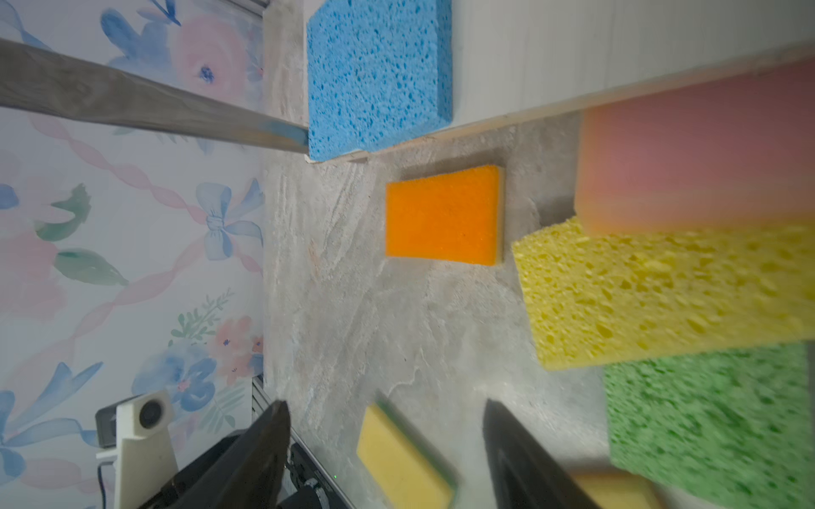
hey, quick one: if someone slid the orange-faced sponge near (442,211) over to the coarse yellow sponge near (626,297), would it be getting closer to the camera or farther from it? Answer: closer
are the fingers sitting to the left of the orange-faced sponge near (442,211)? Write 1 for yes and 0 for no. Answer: 1
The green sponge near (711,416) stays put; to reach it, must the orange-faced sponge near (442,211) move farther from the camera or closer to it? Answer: closer
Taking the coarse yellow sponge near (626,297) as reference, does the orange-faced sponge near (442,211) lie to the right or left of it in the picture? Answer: left
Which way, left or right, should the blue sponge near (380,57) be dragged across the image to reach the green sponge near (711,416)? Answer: right
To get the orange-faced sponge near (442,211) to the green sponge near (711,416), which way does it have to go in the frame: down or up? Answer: down
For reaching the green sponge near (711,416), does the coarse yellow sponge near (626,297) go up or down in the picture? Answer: down
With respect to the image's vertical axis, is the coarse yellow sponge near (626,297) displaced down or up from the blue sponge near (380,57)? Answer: down
